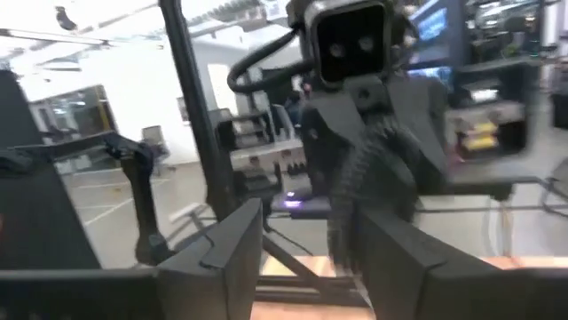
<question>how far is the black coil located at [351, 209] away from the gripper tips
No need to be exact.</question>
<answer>16 millimeters.</answer>
